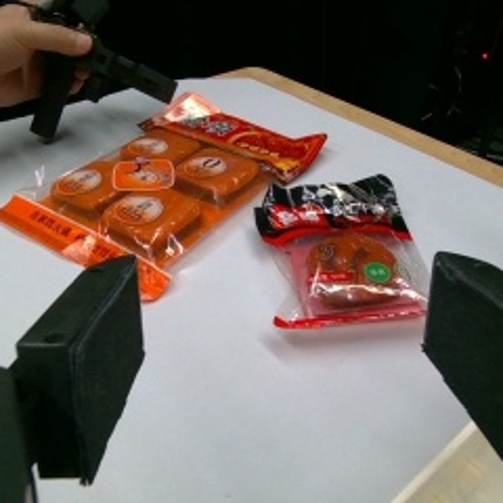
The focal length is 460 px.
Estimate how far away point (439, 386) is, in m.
0.251
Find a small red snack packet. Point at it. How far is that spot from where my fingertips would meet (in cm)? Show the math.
Where the fingertips would meet: pixel (282, 278), depth ≈ 11.2 cm
Small red snack packet: pixel (332, 225), depth ≈ 34.4 cm
Ahead = object depth - fingertip depth = 34.4 - 11.2 = 23.2 cm
Right of the fingertips ≈ 5.6 cm
Down from the fingertips ≈ -2.6 cm
Total distance = √(ahead² + right² + down²) = √(23.2² + 5.6² + (-2.6)²) = 24.0 cm
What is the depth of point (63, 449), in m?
0.069
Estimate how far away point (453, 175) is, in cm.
42.4
